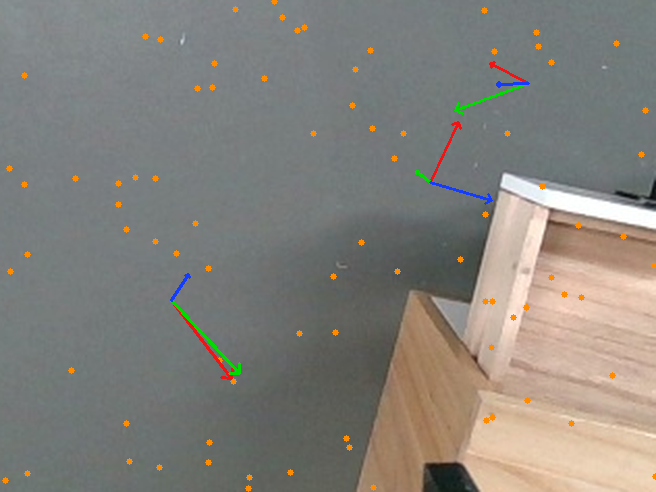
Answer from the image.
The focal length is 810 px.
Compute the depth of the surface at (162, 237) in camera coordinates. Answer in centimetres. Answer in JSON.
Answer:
{"answer_cm": 59.9}
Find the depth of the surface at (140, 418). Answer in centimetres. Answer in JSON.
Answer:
{"answer_cm": 62.9}
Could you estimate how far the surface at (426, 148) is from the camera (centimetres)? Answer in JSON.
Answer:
{"answer_cm": 59.9}
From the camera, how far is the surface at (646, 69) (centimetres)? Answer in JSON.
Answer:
{"answer_cm": 59.8}
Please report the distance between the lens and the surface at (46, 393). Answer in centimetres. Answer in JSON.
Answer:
{"answer_cm": 61.9}
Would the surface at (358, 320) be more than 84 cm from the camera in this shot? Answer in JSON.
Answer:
{"answer": false}
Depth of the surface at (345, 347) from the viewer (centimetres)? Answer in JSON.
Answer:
{"answer_cm": 62.8}
